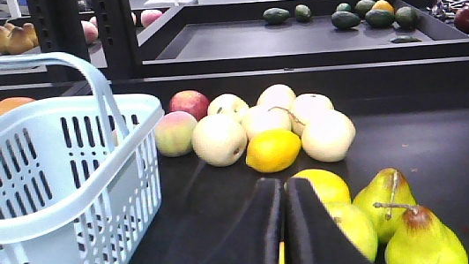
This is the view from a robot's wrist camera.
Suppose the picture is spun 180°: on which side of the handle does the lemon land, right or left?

Left

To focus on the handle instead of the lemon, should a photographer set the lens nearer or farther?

Nearer

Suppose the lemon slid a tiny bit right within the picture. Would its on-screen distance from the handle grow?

Yes

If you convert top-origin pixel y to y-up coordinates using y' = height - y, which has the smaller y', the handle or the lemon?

The lemon

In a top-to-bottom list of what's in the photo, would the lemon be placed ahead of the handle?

No

